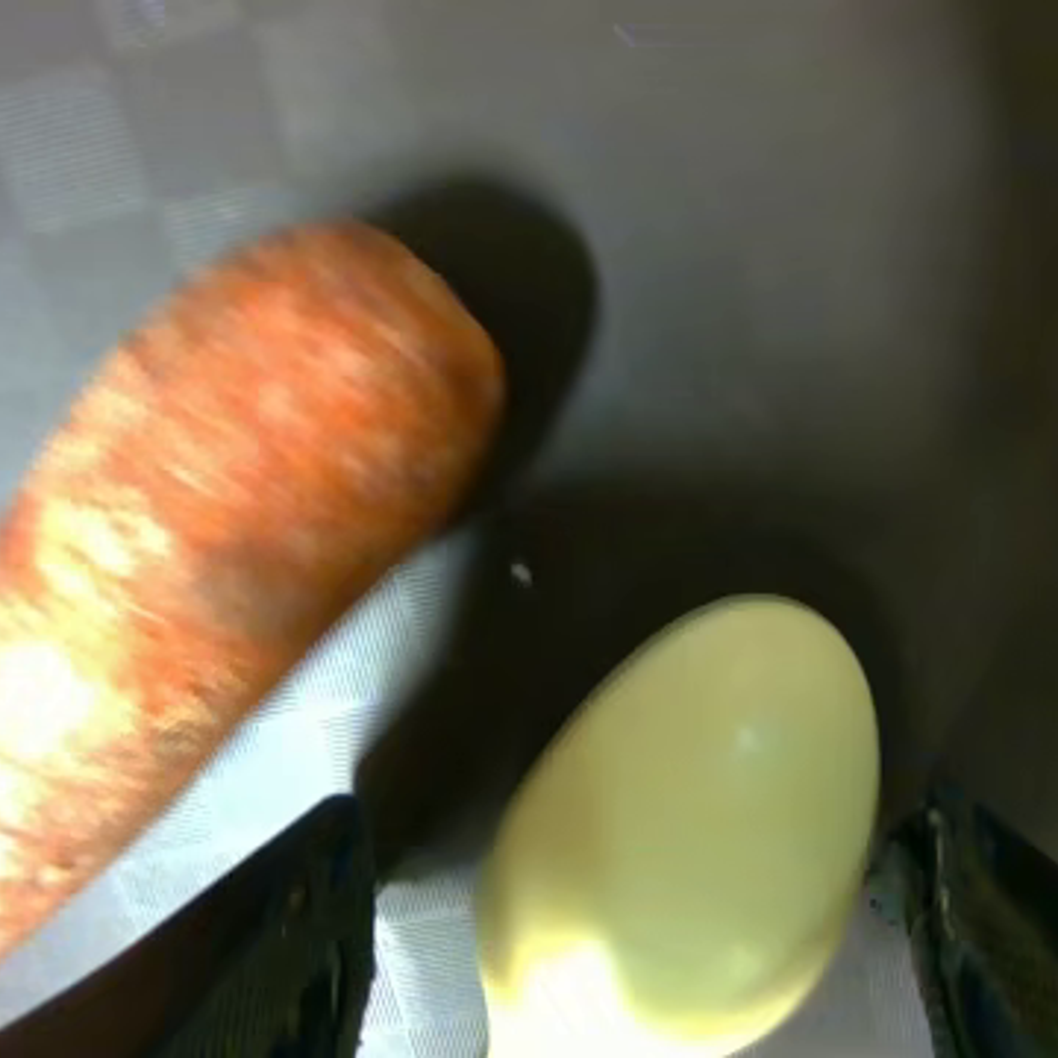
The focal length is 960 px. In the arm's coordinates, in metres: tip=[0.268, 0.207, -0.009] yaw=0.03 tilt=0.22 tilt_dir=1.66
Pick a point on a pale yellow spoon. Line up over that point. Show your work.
Pale yellow spoon: at (671, 880)
Where the gripper would land: (623, 874)
Error right in the picture ≈ 0.004 m
Error up in the picture ≈ 0.003 m
Picture right, in the arm's axes = (cos(yaw), sin(yaw)) = (cos(0.03), sin(0.03)) = (1.000, 0.030)
Picture up, in the arm's axes = (-sin(yaw), cos(yaw)) = (-0.030, 1.000)
Move = error right × picture right + error up × picture up = 0.004 × (1.000, 0.030) + 0.003 × (-0.030, 1.000) = (0.004, 0.003) m
Goal = tip + move = (0.268, 0.207) + (0.004, 0.003) = (0.272, 0.210) m
Distance to move = √(0.004² + 0.003²) = 0.005 m
Lined up before moving (within 0.02 m)? 0.005 < 0.02, so yes
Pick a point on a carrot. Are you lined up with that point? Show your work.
Carrot: at (260, 459)
Where the gripper would land: (623, 874)
Error right in the picture ≈ -0.025 m
Error up in the picture ≈ 0.045 m
Picture right, in the arm's axes = (cos(yaw), sin(yaw)) = (cos(0.03), sin(0.03)) = (1.000, 0.030)
Picture up, in the arm's axes = (-sin(yaw), cos(yaw)) = (-0.030, 1.000)
Move = error right × picture right + error up × picture up = -0.025 × (1.000, 0.030) + 0.045 × (-0.030, 1.000) = (-0.026, 0.044) m
Goal = tip + move = (0.268, 0.207) + (-0.026, 0.044) = (0.242, 0.251) m
Distance to move = √((-0.026)² + 0.044²) = 0.051 m
Lined up (within 0.02 m)? 0.051 ≥ 0.02, so no
